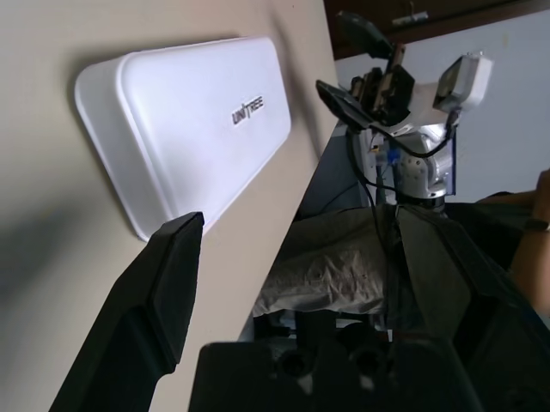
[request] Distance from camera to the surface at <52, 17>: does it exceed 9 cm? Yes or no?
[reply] yes
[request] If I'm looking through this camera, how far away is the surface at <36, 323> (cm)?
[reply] 11.3
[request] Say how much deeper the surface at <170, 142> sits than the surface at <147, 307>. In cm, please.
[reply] 7.5
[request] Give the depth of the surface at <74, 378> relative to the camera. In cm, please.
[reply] 6.2
